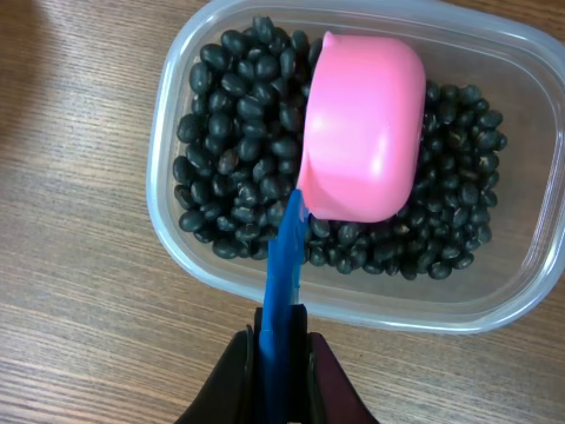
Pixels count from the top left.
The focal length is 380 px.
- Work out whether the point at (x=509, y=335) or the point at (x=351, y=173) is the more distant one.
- The point at (x=509, y=335).
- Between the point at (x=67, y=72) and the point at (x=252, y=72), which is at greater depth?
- The point at (x=67, y=72).
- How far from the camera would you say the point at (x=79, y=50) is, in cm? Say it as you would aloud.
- Twenty-one centimetres.
